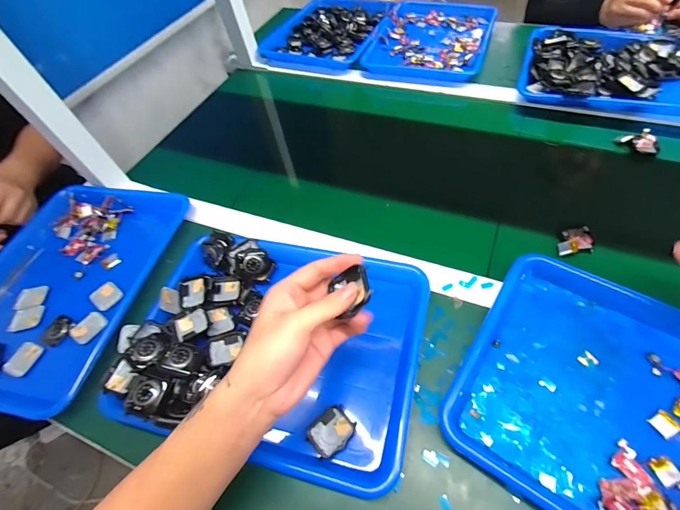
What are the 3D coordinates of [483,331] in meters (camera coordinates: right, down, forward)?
(0.160, 0.085, 0.374)

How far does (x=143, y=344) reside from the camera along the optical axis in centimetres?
40.2

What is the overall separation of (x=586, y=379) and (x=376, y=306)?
0.235 meters

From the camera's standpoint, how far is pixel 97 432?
1.462 feet

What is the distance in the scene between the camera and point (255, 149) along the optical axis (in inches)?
36.64

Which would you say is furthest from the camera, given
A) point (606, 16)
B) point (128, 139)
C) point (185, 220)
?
point (128, 139)

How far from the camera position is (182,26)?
1281 mm

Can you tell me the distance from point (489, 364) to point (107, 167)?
0.653 metres

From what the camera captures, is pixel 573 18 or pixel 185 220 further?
pixel 573 18

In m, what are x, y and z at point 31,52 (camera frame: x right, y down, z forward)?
(-0.688, -0.454, 0.819)

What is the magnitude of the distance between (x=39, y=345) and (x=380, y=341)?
43.1 cm

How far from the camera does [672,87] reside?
22.02 inches

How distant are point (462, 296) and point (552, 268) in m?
0.111

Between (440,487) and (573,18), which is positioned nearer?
(440,487)

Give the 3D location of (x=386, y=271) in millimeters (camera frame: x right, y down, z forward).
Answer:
(59, 21, 431)

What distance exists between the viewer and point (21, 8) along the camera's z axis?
2.423ft

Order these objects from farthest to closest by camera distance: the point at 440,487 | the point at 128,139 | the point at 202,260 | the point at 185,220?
1. the point at 128,139
2. the point at 185,220
3. the point at 202,260
4. the point at 440,487

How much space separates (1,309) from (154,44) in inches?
41.90

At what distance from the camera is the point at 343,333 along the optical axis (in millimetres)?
315

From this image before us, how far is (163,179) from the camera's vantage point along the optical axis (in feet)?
2.389

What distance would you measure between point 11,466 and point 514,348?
1.427 meters

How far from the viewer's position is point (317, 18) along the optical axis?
33.32 inches

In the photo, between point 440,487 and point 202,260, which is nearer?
point 440,487
